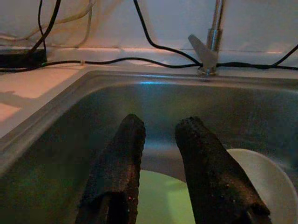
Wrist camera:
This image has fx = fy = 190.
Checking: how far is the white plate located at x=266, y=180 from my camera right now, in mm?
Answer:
276 mm
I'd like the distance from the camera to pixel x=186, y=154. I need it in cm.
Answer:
8.6 cm
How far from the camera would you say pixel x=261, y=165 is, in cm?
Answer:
28.5 cm
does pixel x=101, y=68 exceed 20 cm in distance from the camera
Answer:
yes
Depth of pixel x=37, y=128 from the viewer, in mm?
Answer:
237 mm
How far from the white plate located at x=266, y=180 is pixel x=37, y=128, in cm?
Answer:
33.0 cm
